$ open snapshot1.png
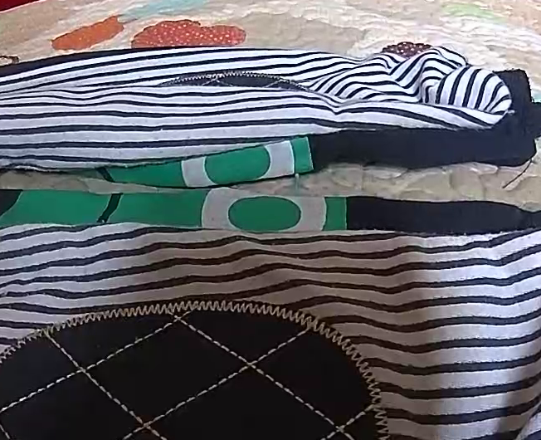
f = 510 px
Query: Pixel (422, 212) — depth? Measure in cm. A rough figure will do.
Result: 16
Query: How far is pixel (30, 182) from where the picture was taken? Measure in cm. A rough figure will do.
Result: 20
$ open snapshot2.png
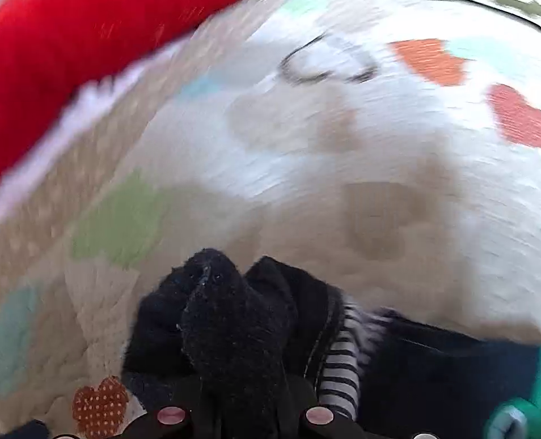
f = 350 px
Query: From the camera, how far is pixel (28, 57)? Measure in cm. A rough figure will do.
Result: 31
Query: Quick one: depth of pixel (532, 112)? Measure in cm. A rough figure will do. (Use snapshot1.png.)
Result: 20
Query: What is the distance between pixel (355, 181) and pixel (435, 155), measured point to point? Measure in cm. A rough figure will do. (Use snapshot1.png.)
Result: 3
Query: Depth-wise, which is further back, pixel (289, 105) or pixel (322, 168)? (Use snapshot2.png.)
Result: pixel (289, 105)
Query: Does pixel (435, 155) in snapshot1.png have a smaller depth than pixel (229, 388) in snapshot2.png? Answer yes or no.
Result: no
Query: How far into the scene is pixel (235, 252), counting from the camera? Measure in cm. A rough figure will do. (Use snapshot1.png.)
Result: 15
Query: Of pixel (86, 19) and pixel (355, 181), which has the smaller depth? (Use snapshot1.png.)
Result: pixel (355, 181)
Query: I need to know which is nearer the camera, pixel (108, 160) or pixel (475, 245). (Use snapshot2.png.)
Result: pixel (475, 245)
